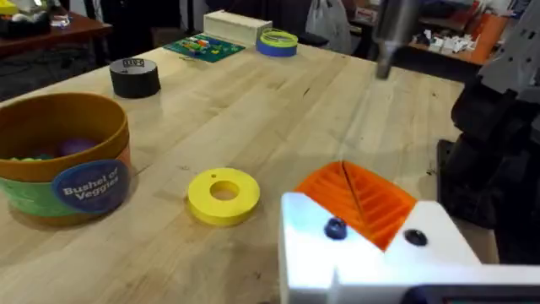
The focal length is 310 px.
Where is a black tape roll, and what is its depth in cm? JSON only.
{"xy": [134, 78], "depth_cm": 57.0}
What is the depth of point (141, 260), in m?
0.31
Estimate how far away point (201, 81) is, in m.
0.69
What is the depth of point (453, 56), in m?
1.65
